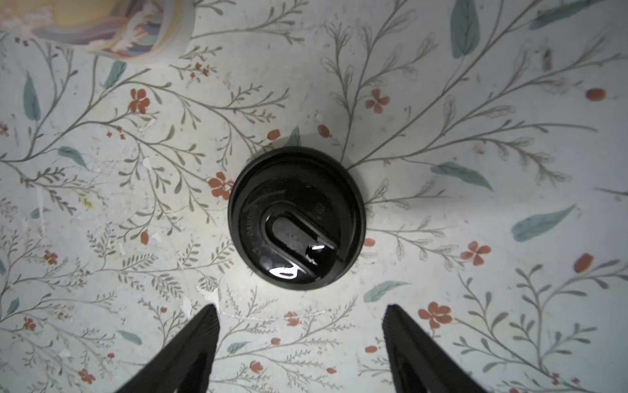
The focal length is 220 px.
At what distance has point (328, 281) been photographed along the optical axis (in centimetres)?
12.8

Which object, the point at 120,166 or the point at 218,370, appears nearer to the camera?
the point at 120,166

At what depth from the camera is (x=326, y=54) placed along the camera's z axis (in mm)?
125

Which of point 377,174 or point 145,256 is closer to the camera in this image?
point 377,174

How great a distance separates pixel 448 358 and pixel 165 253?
0.19 metres

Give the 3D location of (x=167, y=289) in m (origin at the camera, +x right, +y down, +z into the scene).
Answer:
(-0.112, 0.074, 0.180)

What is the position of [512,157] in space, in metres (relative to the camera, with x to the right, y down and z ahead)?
(0.115, -0.018, 0.121)

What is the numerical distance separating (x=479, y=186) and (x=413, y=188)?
0.04m

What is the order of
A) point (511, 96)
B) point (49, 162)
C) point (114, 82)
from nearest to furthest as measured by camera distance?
point (511, 96) < point (114, 82) < point (49, 162)

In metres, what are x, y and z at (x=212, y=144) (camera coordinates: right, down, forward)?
(-0.061, -0.030, 0.148)

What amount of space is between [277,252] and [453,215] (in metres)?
0.11

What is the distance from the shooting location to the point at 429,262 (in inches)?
5.55

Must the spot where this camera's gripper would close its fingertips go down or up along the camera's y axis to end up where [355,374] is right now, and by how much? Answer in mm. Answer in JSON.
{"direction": "down", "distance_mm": 78}

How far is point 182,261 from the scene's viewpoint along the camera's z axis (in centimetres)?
17.2

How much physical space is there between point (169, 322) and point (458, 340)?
0.729ft

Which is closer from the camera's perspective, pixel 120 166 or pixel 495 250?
pixel 495 250

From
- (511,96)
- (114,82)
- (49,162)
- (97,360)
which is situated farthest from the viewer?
(97,360)

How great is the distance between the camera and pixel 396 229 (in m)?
0.14

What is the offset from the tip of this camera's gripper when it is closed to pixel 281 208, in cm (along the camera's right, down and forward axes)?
(-1.4, -4.2, 3.4)

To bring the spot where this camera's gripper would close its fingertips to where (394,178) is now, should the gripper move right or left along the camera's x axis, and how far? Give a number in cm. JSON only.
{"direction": "right", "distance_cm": 5.4}

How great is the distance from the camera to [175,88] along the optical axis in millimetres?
143

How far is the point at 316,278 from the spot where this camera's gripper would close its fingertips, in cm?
3.6

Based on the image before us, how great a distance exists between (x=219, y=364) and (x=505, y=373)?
0.21 m

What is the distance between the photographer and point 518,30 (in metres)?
0.11

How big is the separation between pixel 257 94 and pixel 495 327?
0.21 m

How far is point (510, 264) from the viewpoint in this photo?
0.13 metres

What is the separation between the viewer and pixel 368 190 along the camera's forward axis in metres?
0.14
